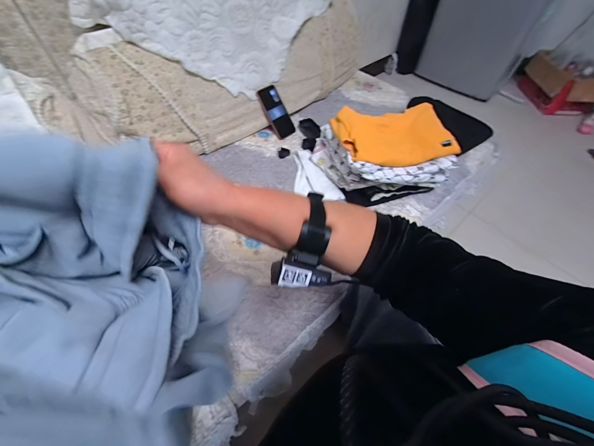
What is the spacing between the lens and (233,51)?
0.727 m

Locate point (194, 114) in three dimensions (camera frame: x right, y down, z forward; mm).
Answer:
(-270, -285, 723)

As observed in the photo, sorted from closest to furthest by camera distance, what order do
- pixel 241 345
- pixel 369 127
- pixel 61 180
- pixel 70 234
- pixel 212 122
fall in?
pixel 61 180 → pixel 70 234 → pixel 241 345 → pixel 369 127 → pixel 212 122

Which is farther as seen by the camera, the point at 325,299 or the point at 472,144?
the point at 472,144

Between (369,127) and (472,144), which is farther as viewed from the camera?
(472,144)

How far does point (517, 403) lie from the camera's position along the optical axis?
140mm

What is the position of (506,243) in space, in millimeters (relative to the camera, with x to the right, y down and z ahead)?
(978, 96, 1280)

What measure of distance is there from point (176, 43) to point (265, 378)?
757mm

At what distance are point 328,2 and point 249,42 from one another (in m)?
0.285

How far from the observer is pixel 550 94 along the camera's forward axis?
1295mm

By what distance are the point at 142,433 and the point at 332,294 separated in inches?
15.36

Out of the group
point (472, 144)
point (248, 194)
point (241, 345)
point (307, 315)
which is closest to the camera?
point (248, 194)

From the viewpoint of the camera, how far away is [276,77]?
83.8cm

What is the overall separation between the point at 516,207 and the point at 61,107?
1.520 meters

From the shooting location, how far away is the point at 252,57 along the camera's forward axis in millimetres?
767

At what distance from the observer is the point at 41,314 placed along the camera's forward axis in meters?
0.171

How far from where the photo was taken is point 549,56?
1.048 m

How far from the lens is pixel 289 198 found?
1.032 feet

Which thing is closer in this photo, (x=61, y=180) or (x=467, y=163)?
(x=61, y=180)

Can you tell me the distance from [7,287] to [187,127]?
636 millimetres

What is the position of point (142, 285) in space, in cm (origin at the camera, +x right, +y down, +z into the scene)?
(-16.6, 6.7, 29.4)

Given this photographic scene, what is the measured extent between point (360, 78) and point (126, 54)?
75.1 cm

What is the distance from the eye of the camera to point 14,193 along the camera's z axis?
0.527ft
